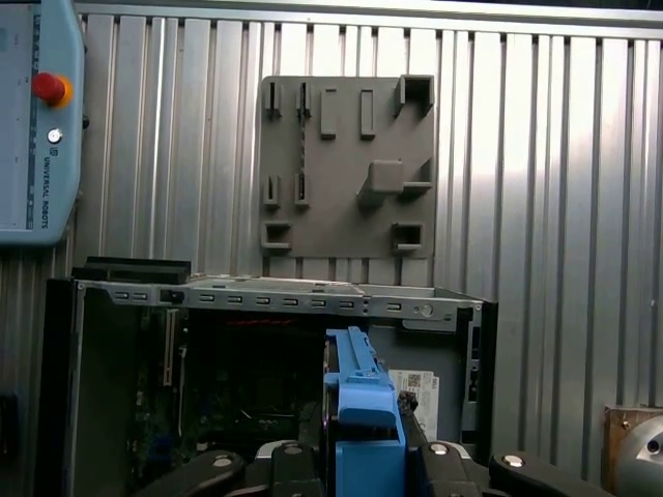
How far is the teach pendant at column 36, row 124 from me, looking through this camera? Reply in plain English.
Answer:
45.5 centimeters from the camera.
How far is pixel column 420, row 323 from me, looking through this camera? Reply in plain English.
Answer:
32.6 centimeters from the camera.
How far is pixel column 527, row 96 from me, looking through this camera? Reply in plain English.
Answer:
49.8 centimeters from the camera.
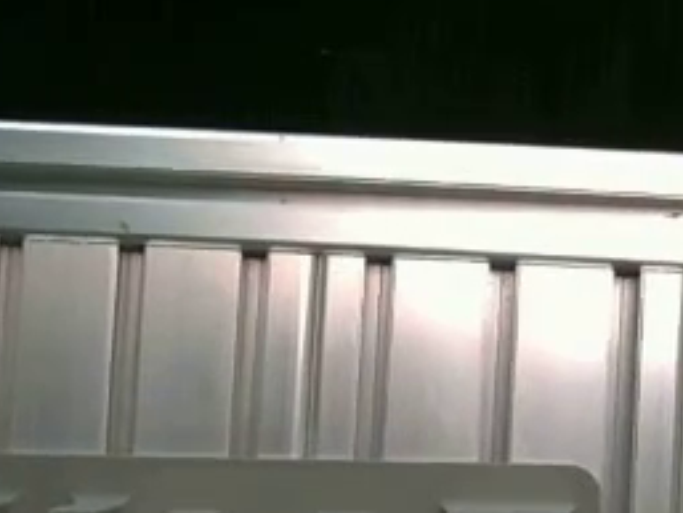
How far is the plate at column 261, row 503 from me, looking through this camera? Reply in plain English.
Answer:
32.1 centimeters from the camera.
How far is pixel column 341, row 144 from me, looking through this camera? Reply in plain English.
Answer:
33.9 centimeters from the camera.
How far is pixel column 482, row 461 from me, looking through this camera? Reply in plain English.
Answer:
32.3 centimeters from the camera.
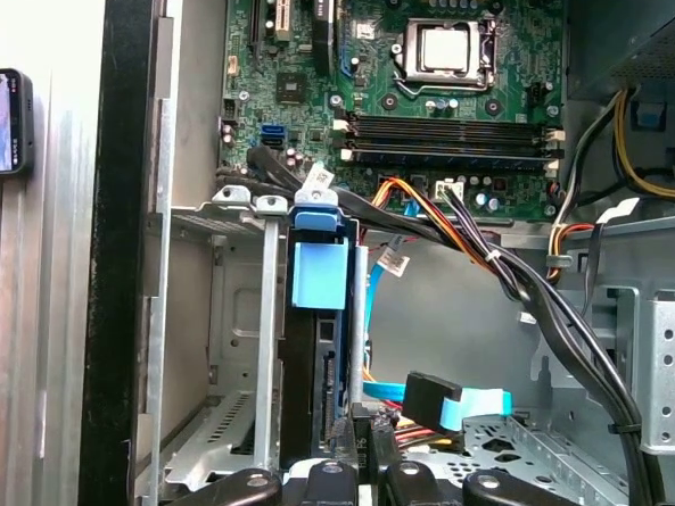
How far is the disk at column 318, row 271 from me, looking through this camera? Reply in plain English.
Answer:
18.0 centimeters from the camera.
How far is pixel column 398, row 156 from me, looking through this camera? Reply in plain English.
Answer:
29.7 centimeters from the camera.
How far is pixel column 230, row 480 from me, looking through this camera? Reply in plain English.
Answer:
10.5 centimeters from the camera.
